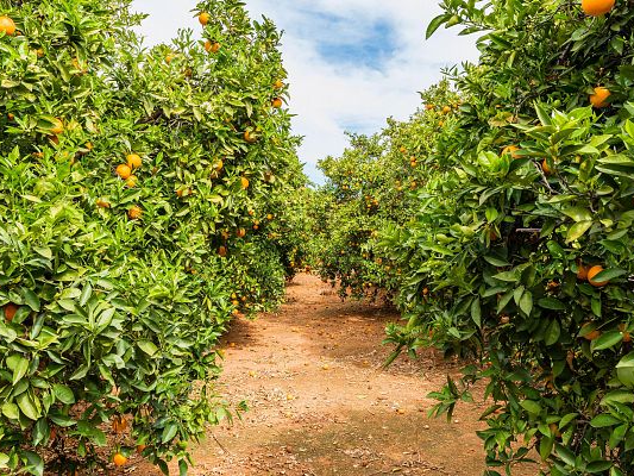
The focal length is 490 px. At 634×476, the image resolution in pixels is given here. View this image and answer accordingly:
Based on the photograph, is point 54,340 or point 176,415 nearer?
point 54,340

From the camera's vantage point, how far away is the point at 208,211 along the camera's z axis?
4728mm

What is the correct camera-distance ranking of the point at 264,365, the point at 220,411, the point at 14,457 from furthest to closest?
1. the point at 264,365
2. the point at 220,411
3. the point at 14,457

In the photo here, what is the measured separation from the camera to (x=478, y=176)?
2.09m

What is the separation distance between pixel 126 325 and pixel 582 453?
2.17 m

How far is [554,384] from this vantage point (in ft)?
7.31

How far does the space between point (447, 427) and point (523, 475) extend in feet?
4.18

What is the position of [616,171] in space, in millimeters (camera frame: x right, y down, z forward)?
(948, -209, 1510)

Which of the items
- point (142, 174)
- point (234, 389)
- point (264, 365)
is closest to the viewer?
point (142, 174)

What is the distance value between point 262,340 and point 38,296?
780 centimetres

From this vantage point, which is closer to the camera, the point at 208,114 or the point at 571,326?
the point at 571,326

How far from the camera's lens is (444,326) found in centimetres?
251

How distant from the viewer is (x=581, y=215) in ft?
5.40

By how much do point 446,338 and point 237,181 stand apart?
329 cm

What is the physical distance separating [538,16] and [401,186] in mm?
7752

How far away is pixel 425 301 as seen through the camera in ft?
9.21

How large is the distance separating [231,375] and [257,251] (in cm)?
280

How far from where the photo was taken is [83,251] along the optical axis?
2.44 m

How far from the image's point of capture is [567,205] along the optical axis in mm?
1729

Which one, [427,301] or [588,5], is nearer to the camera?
[588,5]

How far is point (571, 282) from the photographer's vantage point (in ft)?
6.52

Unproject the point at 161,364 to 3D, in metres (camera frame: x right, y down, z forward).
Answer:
(-0.89, 0.72, 2.79)

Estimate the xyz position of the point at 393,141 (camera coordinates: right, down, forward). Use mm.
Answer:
(1975, -2508, 12515)
